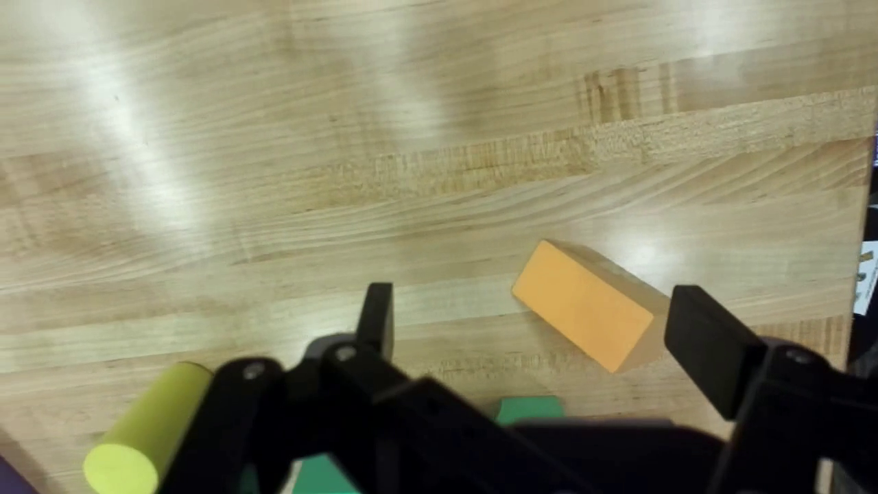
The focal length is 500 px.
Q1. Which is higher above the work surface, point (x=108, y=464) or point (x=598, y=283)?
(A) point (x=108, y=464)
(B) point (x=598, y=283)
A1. A

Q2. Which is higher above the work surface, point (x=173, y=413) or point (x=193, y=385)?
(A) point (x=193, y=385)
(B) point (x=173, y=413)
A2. B

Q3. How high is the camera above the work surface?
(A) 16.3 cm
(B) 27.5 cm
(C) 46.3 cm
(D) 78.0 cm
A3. B

